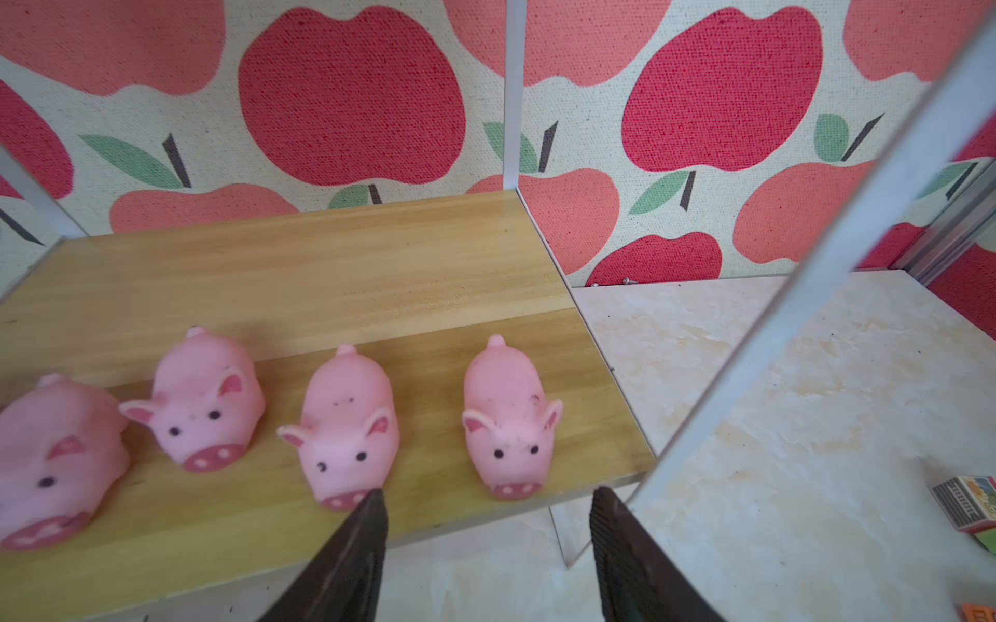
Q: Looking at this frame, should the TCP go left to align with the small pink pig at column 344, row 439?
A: Yep
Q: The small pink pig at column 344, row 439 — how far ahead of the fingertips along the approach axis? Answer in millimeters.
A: 17 mm
